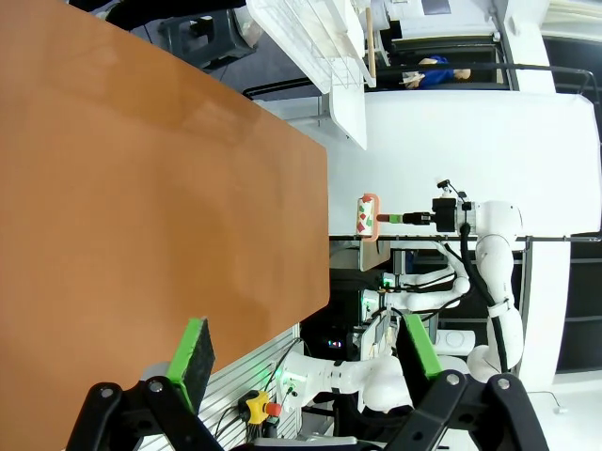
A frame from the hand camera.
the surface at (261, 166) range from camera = 2.6 ft
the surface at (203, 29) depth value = 5.1 ft
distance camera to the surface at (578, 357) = 8.5 ft
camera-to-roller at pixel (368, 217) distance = 3.0 ft
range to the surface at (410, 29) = 9.5 ft
